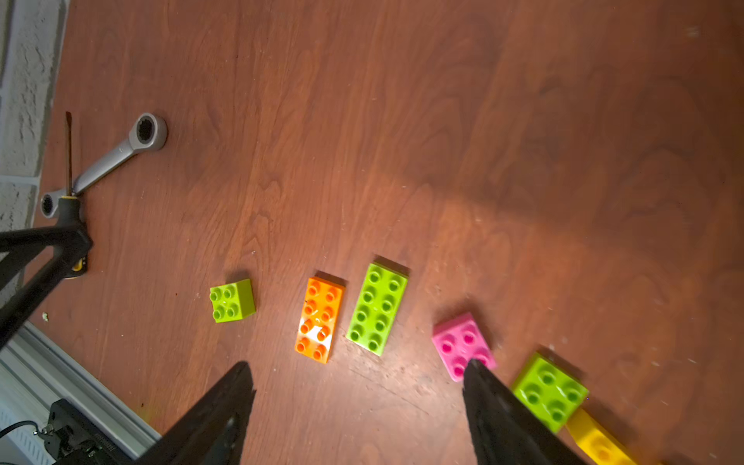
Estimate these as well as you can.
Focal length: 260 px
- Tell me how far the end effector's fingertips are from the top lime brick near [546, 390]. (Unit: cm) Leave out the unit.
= 15.5
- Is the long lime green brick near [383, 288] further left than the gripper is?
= no
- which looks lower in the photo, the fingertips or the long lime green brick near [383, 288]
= the fingertips
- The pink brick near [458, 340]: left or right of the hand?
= right
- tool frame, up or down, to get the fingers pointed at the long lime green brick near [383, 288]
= down
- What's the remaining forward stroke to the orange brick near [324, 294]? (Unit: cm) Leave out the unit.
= 11.4
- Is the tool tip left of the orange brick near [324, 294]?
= no
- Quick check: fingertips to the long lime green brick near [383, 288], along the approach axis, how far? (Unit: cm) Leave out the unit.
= 10.4
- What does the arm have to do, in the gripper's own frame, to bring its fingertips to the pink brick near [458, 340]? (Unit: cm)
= 6.7 to the right, 5.9 down, 6.9 forward
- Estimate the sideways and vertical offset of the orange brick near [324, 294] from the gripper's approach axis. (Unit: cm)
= 3.4 to the left, 5.9 down
